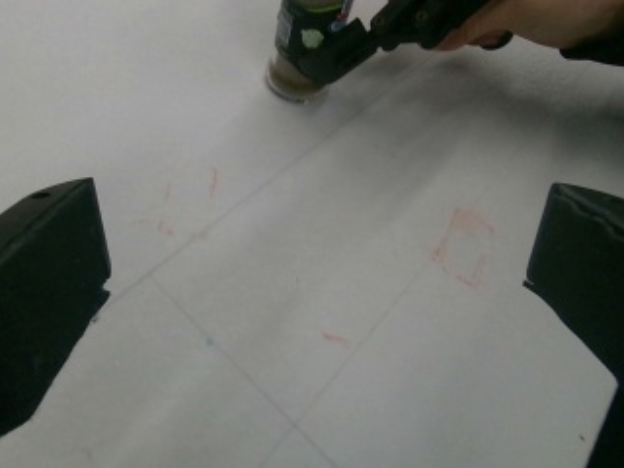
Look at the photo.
[INFO] nearer of the point at x=566, y=86 and the jar near x=303, y=59: jar near x=303, y=59
[INFO] the point at x=174, y=260 distance to camera (centimetres): 19.7
[INFO] the point at x=402, y=100 to the jar near x=303, y=59 dist (centimetres): 8.5
[INFO] more distant: the point at x=283, y=69 or the point at x=203, y=396: point at x=283, y=69
[INFO] estimated 3D distance, the point at x=283, y=69 to the point at x=174, y=260 (centimetres): 13.1
